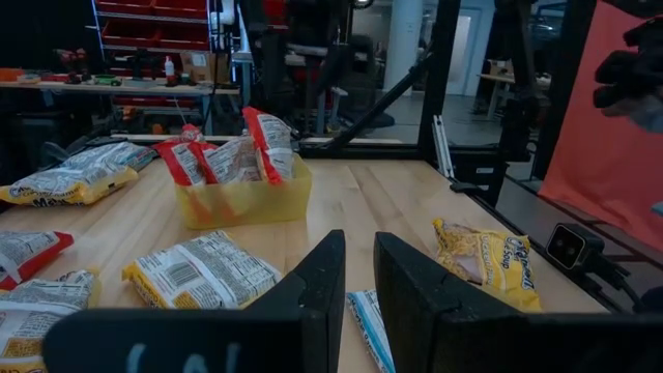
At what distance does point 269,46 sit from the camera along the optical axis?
0.467 meters

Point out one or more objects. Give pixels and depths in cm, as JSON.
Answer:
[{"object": "yellow plastic tray", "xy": [246, 199], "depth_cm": 45.1}]

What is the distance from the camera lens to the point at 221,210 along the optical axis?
17.66 inches

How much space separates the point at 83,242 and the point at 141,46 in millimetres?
3888

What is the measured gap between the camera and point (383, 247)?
0.091m

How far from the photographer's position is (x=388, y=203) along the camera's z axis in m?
0.572

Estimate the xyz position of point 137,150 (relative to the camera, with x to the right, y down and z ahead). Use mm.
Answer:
(-375, -74, 636)

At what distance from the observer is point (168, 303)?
11.21 inches

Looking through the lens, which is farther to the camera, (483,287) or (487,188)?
(487,188)

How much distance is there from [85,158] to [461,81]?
182.50 inches

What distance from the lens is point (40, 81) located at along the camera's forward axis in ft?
7.951

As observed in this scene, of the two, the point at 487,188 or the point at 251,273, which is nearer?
the point at 251,273

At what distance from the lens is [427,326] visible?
6.4cm

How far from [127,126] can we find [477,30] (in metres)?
4.105

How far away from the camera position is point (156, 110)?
106.76 inches

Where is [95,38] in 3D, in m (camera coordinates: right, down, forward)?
(-2.538, -1.608, 3.539)

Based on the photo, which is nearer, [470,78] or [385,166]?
[385,166]

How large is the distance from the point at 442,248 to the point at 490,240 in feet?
0.174
